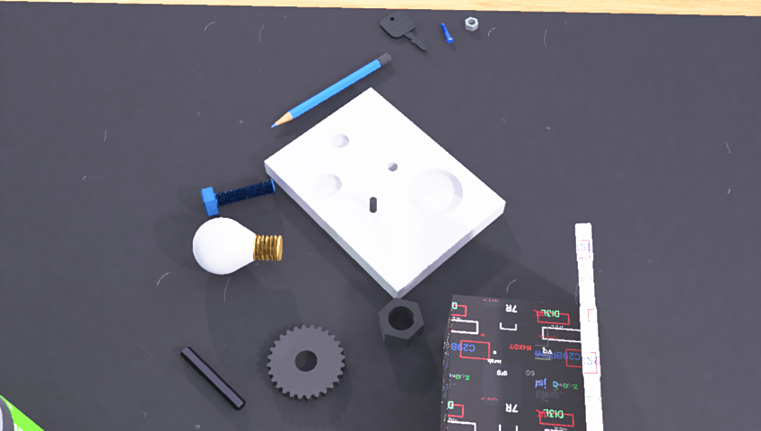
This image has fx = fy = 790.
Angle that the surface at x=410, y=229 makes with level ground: 0°
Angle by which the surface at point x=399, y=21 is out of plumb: 90°
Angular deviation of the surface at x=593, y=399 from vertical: 75°
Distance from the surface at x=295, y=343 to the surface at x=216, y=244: 0.08 meters
